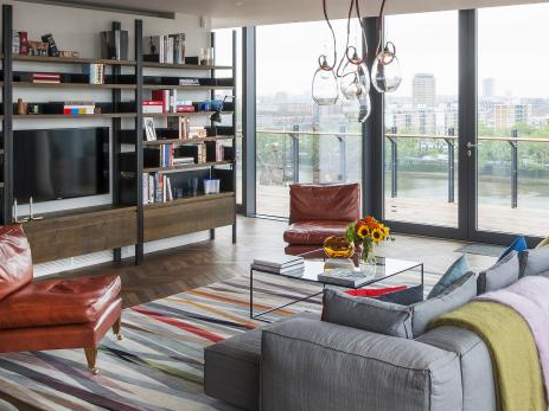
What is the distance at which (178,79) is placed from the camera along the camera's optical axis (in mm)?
8373

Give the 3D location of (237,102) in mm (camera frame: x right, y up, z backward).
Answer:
(-458, 1292, -10681)

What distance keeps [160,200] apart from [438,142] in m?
3.04

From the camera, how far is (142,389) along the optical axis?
4.49 metres

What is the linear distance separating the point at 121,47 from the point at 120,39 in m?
0.08

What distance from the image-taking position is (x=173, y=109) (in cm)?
827

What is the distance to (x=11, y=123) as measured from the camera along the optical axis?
267 inches

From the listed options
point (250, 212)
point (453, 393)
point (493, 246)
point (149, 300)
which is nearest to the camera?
point (453, 393)

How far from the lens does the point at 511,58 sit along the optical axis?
8.38 m

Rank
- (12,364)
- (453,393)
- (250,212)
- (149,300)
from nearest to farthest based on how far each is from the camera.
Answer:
(453,393), (12,364), (149,300), (250,212)

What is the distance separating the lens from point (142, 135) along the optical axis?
311 inches

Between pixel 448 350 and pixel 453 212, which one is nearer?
pixel 448 350

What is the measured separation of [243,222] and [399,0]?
12.9ft

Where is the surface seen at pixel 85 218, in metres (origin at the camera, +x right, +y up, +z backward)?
(-1.61, -0.11, -7.32)

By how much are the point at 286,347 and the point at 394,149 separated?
6235mm

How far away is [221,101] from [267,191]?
2.07 metres

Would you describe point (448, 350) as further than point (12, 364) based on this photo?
No

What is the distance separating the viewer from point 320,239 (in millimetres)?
7057

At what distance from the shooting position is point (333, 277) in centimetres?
561

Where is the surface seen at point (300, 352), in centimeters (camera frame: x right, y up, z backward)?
(11, -60, -344)

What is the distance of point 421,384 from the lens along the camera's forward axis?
3.09 metres

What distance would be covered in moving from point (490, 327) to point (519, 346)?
0.73 ft

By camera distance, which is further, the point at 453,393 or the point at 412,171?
the point at 412,171
